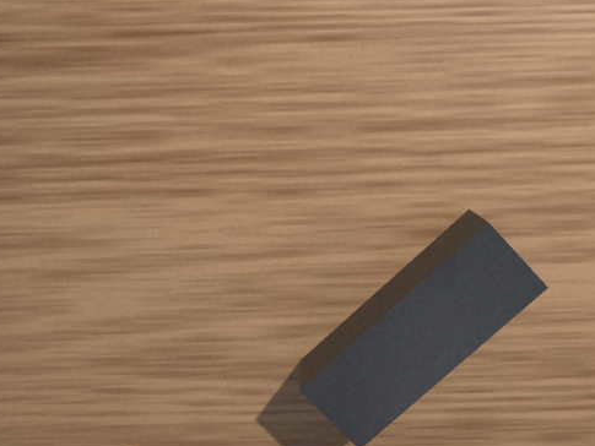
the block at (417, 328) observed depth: 239 mm
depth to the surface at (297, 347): 273 mm
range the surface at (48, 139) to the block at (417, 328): 170 mm
